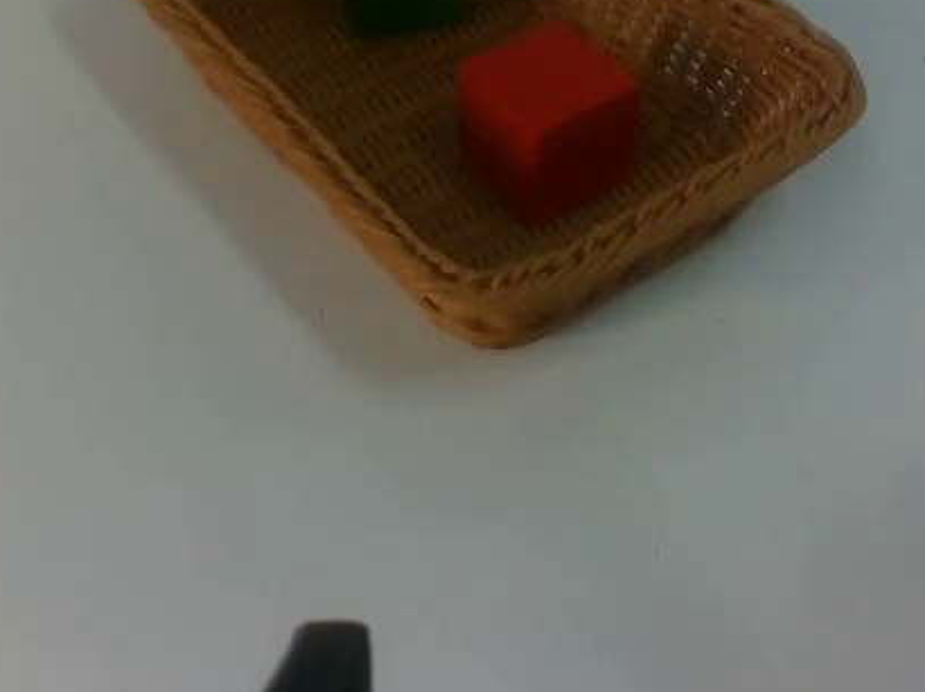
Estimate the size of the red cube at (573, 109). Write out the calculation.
Physical size ≈ 7.2 cm
Opposite edges: (467, 158), (635, 81)
Size in the image = sqrt((635 - 467)^2 + (158 - 81)^2) = 185 px
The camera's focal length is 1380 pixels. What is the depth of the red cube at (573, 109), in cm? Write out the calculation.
Depth = focal length * physical size / size in the image = 1380 * 7.2 / 185 = 53.7 cm
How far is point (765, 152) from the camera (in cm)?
48.2
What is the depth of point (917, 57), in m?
0.611
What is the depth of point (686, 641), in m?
0.433
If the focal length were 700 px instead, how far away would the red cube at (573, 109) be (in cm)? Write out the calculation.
Depth = focal length * physical size / size in the image = 700 * 7.2 / 185 = 27.2 cm
